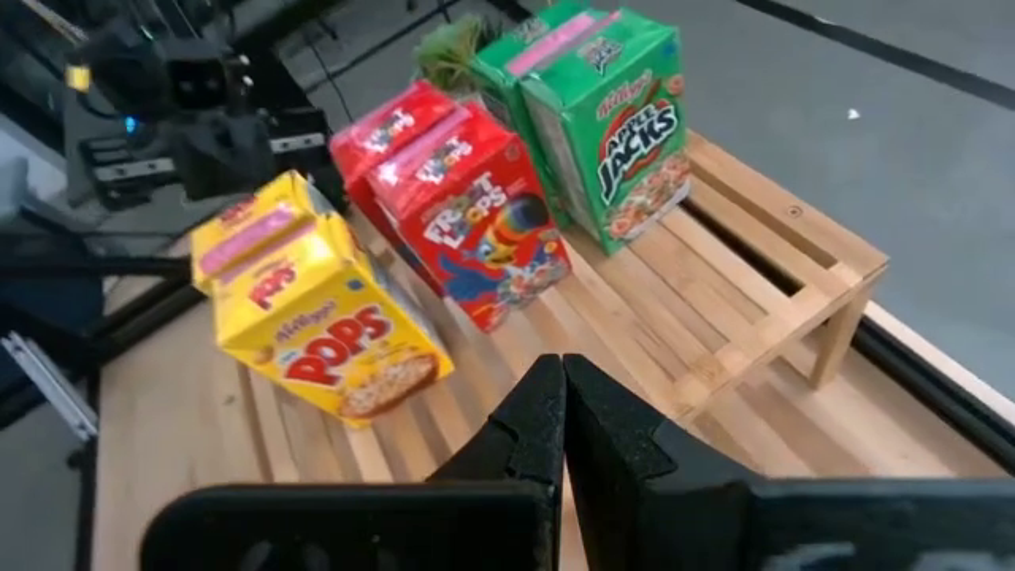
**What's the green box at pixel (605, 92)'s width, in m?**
Approximately 0.078 m.

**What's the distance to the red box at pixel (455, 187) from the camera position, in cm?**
24.8 cm.

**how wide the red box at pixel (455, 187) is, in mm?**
Somewhere near 74 mm.

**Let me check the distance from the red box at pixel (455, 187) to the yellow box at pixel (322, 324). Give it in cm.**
My estimate is 9.3 cm.

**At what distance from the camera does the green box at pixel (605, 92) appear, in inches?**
The green box at pixel (605, 92) sits about 9.9 in away.

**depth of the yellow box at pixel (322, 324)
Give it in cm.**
About 25.0 cm from the camera.

